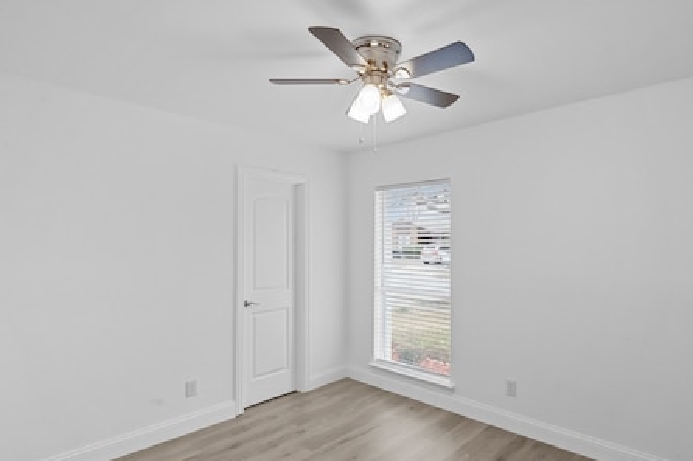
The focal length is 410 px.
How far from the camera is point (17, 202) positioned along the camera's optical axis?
277 centimetres

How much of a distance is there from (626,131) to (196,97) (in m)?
2.95

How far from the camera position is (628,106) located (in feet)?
8.44

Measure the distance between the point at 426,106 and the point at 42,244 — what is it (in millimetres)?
2704

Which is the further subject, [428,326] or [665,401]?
[428,326]

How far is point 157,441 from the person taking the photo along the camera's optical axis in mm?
3220

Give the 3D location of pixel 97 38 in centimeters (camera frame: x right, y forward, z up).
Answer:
(-121, 224, 95)

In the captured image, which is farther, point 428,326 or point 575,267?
point 428,326

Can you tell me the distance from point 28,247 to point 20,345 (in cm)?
60

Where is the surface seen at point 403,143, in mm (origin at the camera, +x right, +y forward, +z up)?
(584, 4055, 852)

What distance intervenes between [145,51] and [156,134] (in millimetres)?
1055

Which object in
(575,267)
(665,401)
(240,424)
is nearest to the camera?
(665,401)

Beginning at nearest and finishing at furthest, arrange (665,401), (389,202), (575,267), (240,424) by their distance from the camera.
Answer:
1. (665,401)
2. (575,267)
3. (240,424)
4. (389,202)

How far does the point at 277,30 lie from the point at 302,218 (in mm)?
2388

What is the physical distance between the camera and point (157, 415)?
128 inches

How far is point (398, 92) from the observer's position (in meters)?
2.15

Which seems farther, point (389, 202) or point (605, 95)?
point (389, 202)

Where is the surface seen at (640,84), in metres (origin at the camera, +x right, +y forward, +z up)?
(1.88, 2.45, 0.93)

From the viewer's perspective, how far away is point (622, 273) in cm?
258

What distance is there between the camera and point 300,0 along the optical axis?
5.86 feet

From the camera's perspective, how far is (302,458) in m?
2.87

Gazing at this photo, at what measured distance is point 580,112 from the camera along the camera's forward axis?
111 inches

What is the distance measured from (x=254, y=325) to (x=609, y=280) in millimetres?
3020
